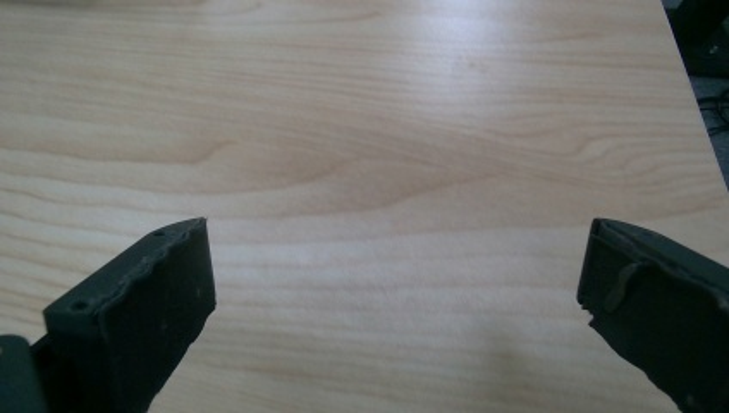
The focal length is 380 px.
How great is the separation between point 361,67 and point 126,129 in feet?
0.36

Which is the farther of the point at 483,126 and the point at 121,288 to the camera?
the point at 483,126

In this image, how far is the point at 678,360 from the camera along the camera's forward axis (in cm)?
6.3

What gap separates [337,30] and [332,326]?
5.84 inches

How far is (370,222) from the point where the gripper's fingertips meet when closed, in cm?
2.7

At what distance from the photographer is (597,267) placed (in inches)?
3.10

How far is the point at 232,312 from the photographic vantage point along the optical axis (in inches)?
4.88

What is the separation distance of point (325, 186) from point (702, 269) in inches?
4.41

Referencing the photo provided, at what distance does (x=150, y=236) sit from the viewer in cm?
7.7

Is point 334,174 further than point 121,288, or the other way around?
point 334,174

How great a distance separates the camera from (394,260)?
5.17 inches

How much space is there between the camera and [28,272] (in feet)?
0.43

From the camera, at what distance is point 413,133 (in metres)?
0.16

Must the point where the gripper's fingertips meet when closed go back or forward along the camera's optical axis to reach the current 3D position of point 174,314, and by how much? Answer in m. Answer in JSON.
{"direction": "back", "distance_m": 0.041}

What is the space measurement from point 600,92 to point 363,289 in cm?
13.9

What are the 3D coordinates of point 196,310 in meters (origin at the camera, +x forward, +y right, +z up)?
(0.078, -0.035, -0.022)

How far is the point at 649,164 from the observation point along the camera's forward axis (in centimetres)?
14.8

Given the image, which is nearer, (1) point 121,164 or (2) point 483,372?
(2) point 483,372

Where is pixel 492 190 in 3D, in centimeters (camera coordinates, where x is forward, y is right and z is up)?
(14.4, 5.0, 0.6)

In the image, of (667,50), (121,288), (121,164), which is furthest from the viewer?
(667,50)

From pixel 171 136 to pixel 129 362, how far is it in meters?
0.12

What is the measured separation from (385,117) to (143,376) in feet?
0.42

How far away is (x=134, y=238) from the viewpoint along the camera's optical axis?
0.453ft

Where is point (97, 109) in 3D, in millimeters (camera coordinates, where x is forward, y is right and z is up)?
(170, -122, 44)

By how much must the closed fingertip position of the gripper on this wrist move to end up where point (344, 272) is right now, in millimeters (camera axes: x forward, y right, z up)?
(17, -15, -17)

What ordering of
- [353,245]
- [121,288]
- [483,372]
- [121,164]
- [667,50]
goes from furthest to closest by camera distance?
[667,50] > [121,164] > [353,245] > [483,372] > [121,288]

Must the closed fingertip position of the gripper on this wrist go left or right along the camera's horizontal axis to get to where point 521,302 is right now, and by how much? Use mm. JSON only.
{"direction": "right", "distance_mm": 43}
